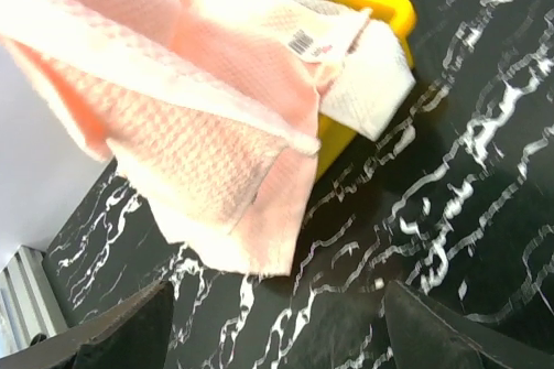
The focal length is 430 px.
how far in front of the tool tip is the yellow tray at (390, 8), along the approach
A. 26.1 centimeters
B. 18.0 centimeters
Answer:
A
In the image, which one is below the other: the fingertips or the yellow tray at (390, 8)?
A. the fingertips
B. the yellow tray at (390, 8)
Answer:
A
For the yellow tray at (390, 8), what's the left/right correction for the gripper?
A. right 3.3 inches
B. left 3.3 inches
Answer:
A
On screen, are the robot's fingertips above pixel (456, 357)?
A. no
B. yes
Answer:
B
